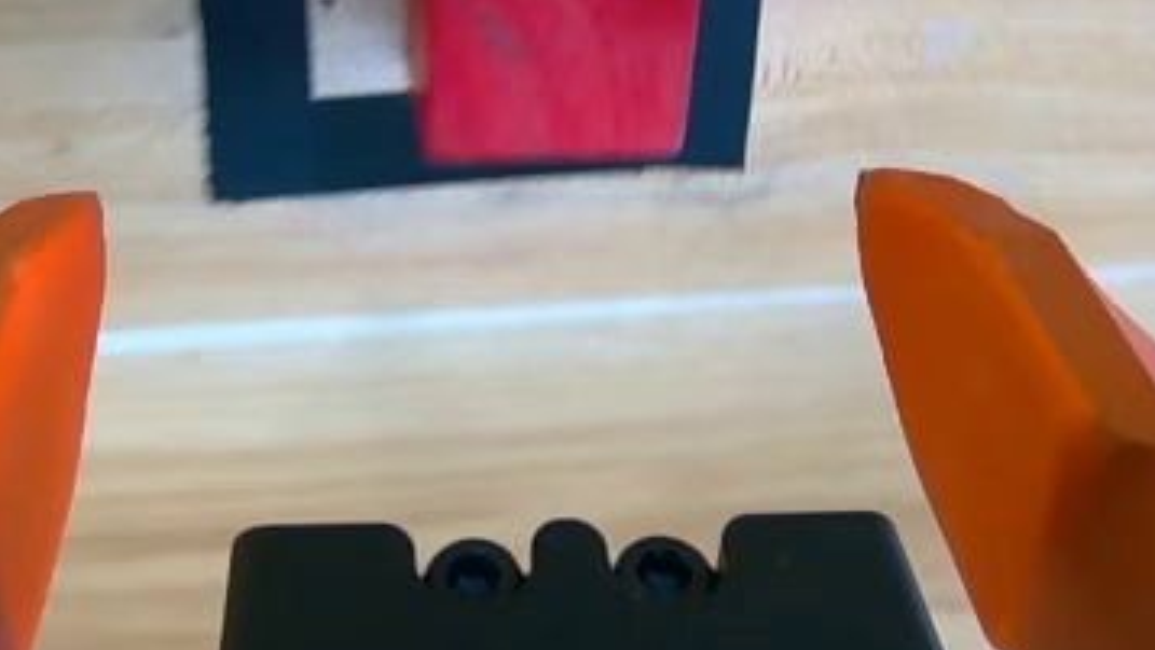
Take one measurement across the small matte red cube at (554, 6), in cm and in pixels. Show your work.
True span: about 4.1 cm
Edges: (415, 6), (697, 6)
Span in pixels = 697 - 415 = 282 px
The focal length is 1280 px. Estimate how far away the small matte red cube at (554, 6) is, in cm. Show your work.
Distance = focal length * true span / span in pixels = 1280 * 4.1 / 282 = 18.6 cm
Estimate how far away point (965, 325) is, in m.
0.115
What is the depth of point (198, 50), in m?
0.228
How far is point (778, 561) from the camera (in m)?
0.066
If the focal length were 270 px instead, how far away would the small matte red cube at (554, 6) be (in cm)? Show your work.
Distance = focal length * true span / span in pixels = 270 * 4.1 / 282 = 3.9 cm
